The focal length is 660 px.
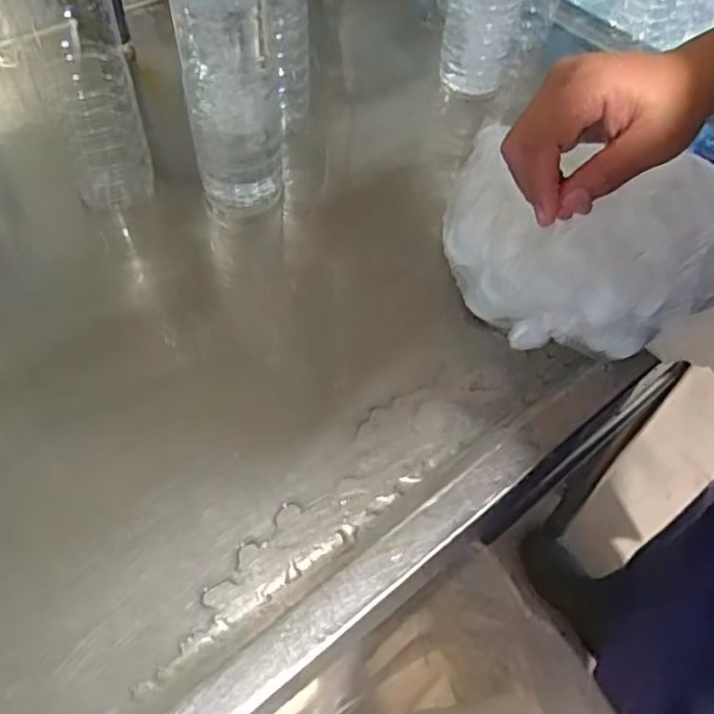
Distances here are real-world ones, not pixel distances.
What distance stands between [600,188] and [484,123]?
11.61 inches

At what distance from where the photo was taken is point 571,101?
1.012 feet

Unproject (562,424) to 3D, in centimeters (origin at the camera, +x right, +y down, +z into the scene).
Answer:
(12.8, 4.1, 40.9)

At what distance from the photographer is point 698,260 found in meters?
0.40

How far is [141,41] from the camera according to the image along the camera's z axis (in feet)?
2.15

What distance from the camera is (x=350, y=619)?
34.1 centimetres

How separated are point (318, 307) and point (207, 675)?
24.1 cm

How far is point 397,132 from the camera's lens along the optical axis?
1.898 ft

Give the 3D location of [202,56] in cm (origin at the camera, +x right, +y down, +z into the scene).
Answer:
(-9.7, -19.1, 41.8)

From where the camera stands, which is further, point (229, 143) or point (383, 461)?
point (229, 143)

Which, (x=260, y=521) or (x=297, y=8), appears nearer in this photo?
(x=260, y=521)

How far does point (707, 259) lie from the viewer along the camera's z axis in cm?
40.0

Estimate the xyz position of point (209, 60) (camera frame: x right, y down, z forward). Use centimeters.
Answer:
(-9.3, -19.0, 42.2)

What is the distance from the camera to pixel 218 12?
39.8cm

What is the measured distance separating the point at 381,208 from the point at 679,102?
0.26 m

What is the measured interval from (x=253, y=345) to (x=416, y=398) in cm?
11.3

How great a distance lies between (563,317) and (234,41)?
270 millimetres

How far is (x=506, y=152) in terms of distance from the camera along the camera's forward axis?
0.34 m

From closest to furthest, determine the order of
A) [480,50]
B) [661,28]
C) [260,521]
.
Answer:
1. [260,521]
2. [480,50]
3. [661,28]

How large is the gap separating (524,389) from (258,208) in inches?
9.37

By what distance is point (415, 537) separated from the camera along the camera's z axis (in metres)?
0.36

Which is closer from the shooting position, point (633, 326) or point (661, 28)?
point (633, 326)

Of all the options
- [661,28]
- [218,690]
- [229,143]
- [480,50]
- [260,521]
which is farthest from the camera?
[661,28]
